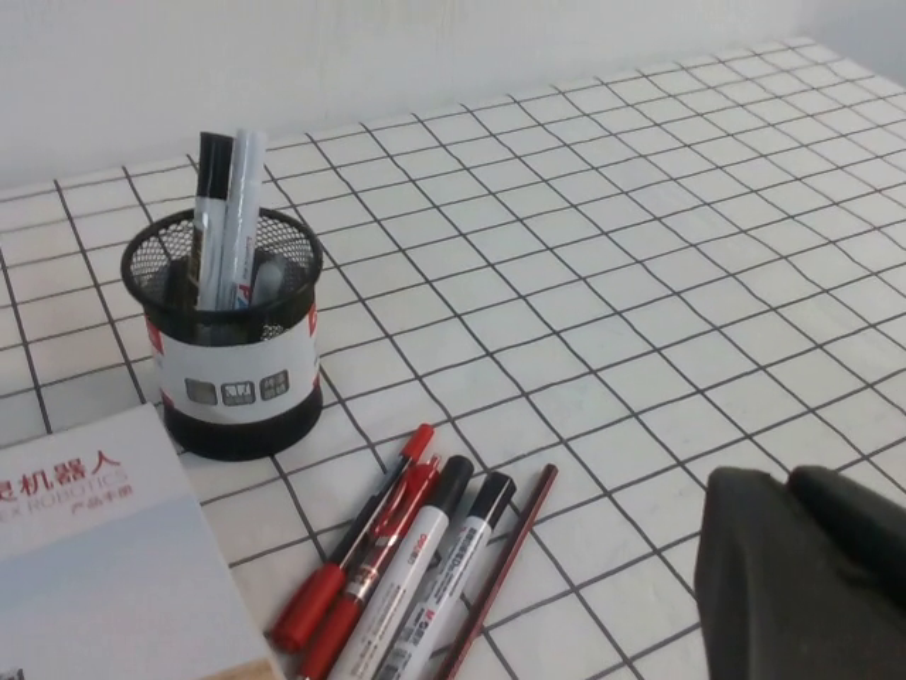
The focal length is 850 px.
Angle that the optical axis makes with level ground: 41°
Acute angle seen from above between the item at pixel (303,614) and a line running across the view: 65°
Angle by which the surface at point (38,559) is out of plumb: 88°
